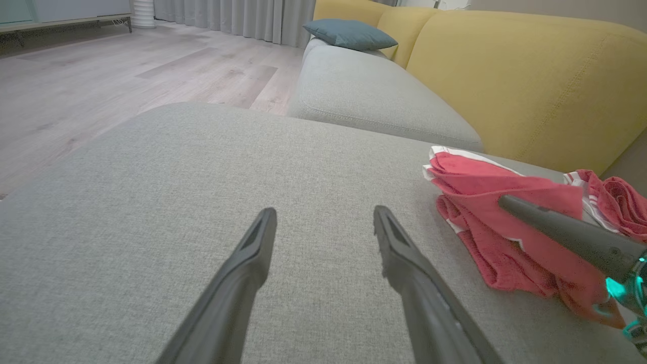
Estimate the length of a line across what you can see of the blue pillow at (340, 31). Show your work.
True size: about 63.7 cm
Endpoints: (305, 24), (397, 44)
Size in pixels = sqrt((397 - 305)^2 + (44 - 24)^2) = 94 px
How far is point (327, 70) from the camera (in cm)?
86.2
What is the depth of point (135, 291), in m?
0.166
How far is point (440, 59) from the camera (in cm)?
110.1
